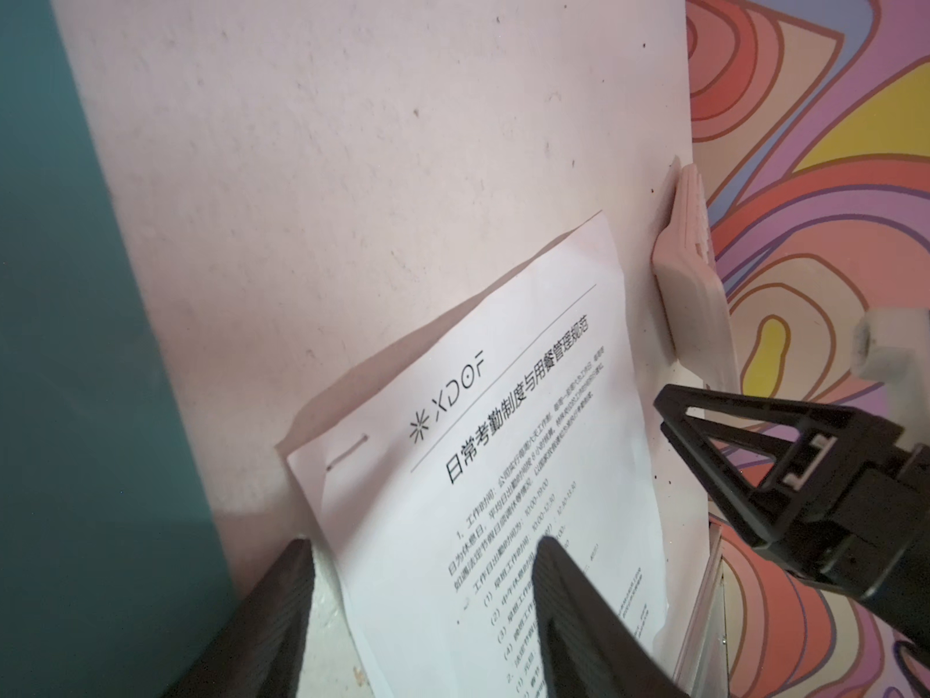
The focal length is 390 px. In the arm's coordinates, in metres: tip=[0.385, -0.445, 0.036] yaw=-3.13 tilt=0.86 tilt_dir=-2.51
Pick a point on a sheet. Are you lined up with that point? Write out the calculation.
Sheet: at (496, 452)
Going straight down, the gripper lands at: (362, 538)
Gap right in the picture ≈ 0.064 m
Gap up in the picture ≈ 0.010 m
Picture right, in the arm's axes = (cos(yaw), sin(yaw)) = (cos(-3.13), sin(-3.13)) = (-1.000, -0.012)
Picture up, in the arm's axes = (-sin(yaw), cos(yaw)) = (0.012, -1.000)
Move = gap right × picture right + gap up × picture up = 0.064 × (-1.000, -0.012) + 0.010 × (0.012, -1.000) = (-0.064, -0.011) m
New position = tip + move = (0.385, -0.445) + (-0.064, -0.011) = (0.321, -0.456) m
Length of the move = √((-0.064)² + (-0.011)²) = 0.065 m
Lined up (within 0.02 m)? 0.065 ≥ 0.02, so no
